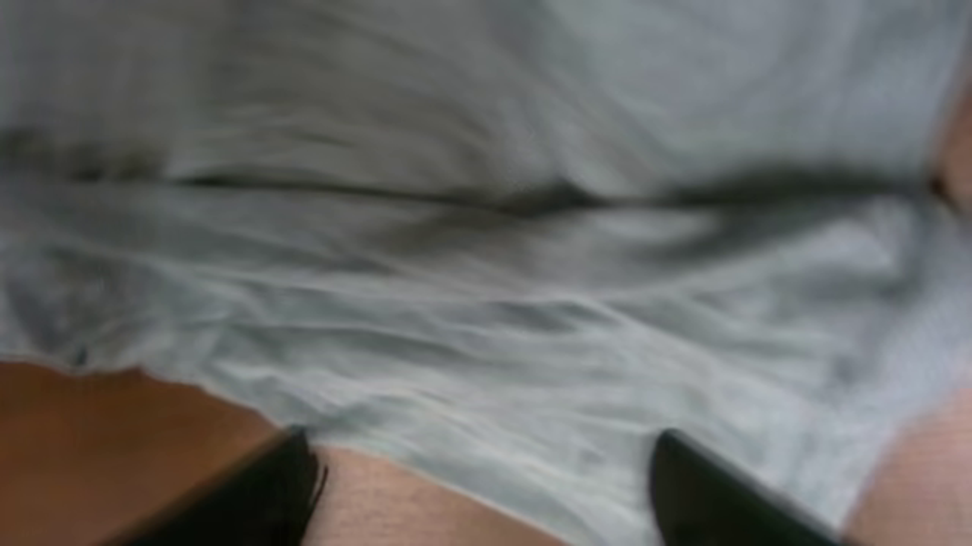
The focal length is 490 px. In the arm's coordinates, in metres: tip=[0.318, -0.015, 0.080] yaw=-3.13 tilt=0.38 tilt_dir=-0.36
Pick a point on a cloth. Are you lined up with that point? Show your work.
Cloth: at (524, 232)
Spot straight below the gripper: (568, 305)
Offset right in the image ≈ -0.017 m
Offset up in the image ≈ 0.024 m
Image right, in the arm's axes = (cos(yaw), sin(yaw)) = (cos(-3.13), sin(-3.13)) = (-1.000, -0.012)
Image up, in the arm's axes = (-sin(yaw), cos(yaw)) = (0.012, -1.000)
Move = offset right × image right + offset up × image up = -0.017 × (-1.000, -0.012) + 0.024 × (0.012, -1.000) = (0.017, -0.024) m
Target = tip + move = (0.318, -0.015) + (0.017, -0.024) = (0.335, -0.039) m
Distance to move = √(0.017² + (-0.024)²) = 0.029 m
Lined up (within 0.02 m)? 0.029 ≥ 0.02, so no
